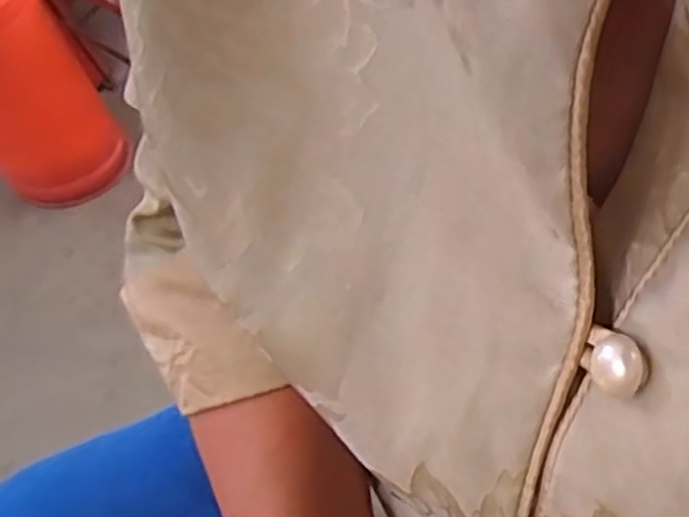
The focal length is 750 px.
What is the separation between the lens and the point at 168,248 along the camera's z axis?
337 millimetres

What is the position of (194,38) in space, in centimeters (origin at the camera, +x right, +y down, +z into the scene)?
(-3.4, -5.2, 19.3)

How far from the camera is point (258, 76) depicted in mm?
191

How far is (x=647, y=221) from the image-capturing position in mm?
144

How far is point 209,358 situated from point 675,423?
0.220 metres

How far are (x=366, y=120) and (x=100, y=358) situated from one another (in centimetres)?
85.8

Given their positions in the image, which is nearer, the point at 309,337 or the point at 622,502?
the point at 622,502

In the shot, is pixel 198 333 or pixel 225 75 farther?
pixel 198 333

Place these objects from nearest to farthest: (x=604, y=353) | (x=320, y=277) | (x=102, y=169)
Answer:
(x=604, y=353), (x=320, y=277), (x=102, y=169)

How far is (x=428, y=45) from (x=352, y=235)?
46 mm

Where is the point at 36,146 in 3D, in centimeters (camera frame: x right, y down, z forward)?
(-37.1, -13.7, 104.8)

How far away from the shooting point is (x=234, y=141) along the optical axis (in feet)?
0.627

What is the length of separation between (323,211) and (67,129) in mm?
983

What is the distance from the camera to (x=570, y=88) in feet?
0.411

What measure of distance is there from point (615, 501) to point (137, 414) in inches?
36.11

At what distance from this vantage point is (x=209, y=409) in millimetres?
318

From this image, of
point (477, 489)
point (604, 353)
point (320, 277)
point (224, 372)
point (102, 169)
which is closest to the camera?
point (604, 353)

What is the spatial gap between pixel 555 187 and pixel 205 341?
0.683ft

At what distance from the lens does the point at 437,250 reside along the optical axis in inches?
6.42

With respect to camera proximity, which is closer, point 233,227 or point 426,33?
point 426,33

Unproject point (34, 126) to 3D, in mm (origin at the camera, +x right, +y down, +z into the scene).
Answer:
(-369, -160, 1038)

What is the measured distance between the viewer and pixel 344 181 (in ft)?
0.592

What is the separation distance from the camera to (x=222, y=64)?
193mm
